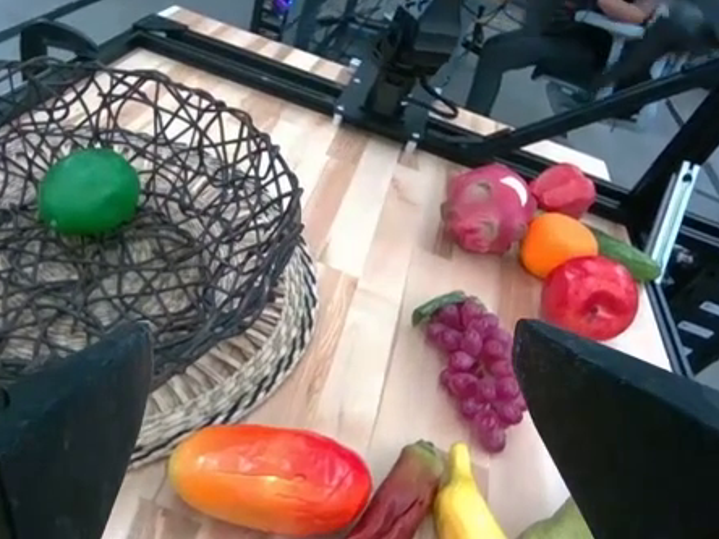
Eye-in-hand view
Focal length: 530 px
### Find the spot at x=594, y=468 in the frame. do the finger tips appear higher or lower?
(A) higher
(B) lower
A

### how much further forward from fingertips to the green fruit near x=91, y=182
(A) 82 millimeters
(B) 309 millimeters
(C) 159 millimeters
B

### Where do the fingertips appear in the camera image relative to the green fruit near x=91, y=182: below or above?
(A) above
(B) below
B

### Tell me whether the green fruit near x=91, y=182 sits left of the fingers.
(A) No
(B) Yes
B

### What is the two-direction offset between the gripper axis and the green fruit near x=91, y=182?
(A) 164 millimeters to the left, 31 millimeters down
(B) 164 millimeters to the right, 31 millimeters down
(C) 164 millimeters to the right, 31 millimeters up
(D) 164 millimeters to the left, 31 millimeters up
A

